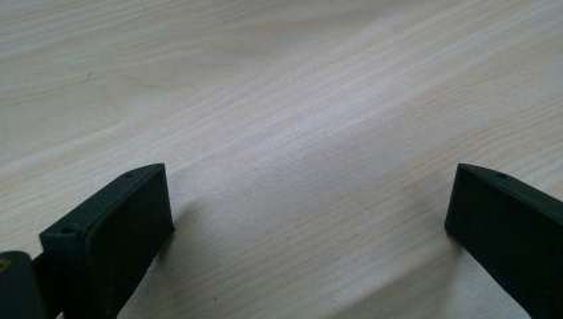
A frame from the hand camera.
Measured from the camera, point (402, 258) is 9.8 cm away.
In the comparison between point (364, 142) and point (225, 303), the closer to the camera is point (225, 303).
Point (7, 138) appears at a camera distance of 12.0 cm.
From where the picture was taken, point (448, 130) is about 11.8 cm away.
